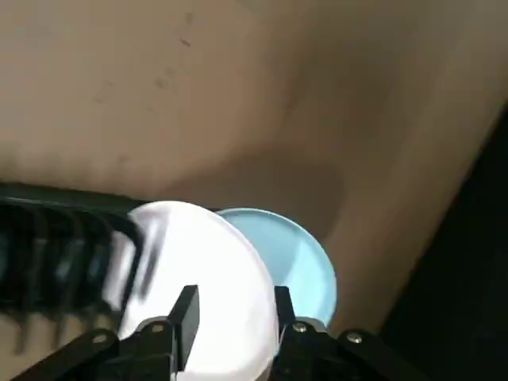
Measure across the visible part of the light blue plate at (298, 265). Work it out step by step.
Real size ≈ 14.4 cm
Edge pixels: (253, 208), (333, 312)
Apparent size = sqrt((333 - 253)^2 + (312 - 208)^2) = 131 px
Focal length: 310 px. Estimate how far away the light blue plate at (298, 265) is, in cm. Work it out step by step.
Depth = focal length * real size / apparent size = 310 * 14.4 / 131 = 34.1 cm
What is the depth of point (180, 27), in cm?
26.2
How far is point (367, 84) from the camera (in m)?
0.390
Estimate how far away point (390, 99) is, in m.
0.422
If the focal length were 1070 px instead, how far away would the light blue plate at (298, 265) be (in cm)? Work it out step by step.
Depth = focal length * real size / apparent size = 1070 * 14.4 / 131 = 117.6 cm
